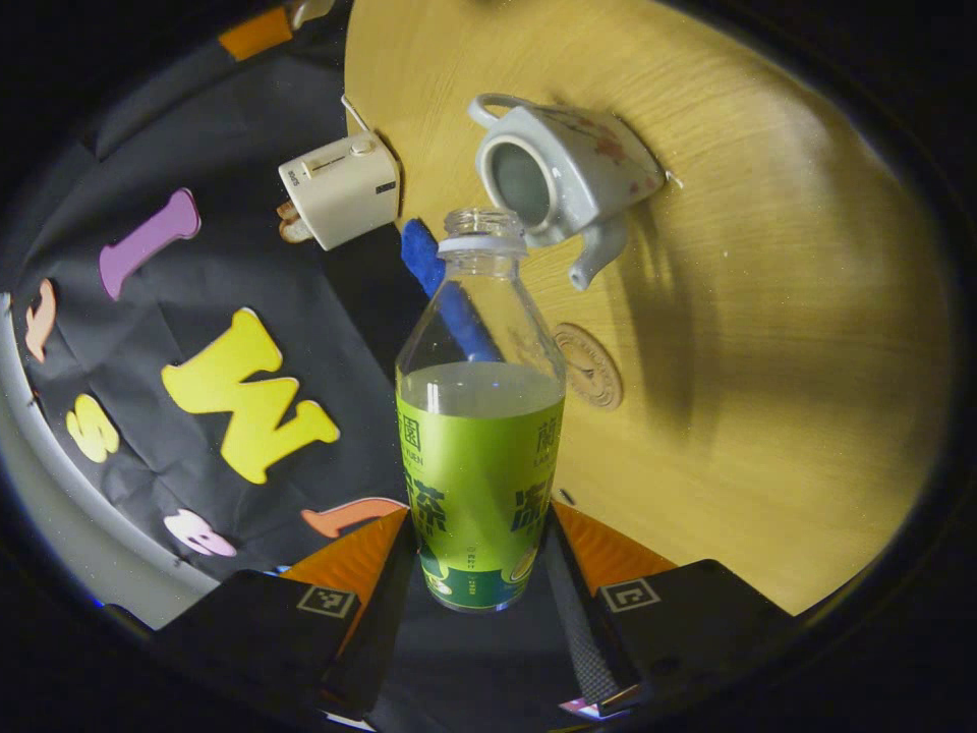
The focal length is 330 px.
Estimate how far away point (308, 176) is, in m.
0.289
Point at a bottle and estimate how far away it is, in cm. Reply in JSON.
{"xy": [481, 362], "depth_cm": 9.2}
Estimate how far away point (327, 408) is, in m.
0.581
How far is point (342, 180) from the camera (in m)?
0.308
